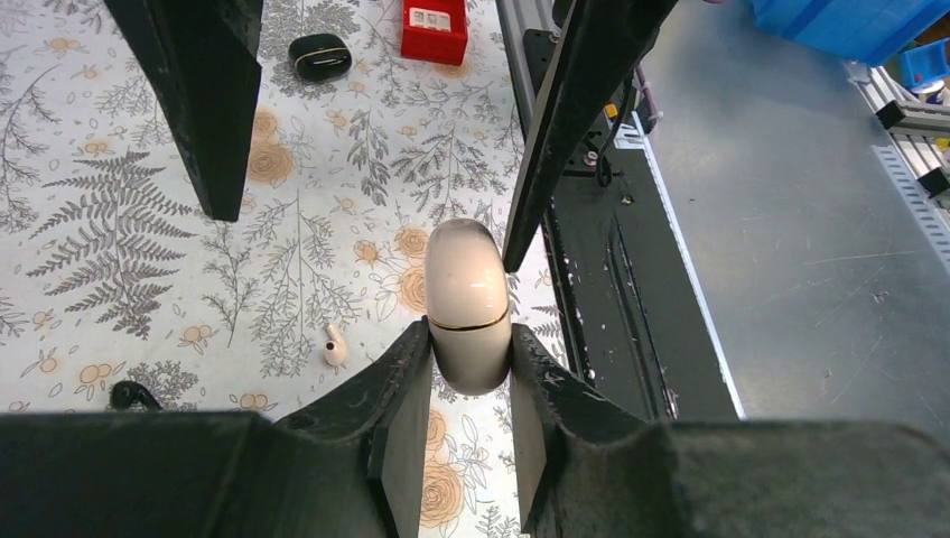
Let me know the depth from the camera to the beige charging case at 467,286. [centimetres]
about 12.5 cm
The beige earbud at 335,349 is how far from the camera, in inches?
about 12.8 in
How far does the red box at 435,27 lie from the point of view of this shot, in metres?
about 0.501 m
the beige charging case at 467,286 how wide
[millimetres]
about 22 mm
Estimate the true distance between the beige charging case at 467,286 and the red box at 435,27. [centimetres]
about 46.0 cm
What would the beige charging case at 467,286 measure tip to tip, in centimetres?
about 5.0 cm
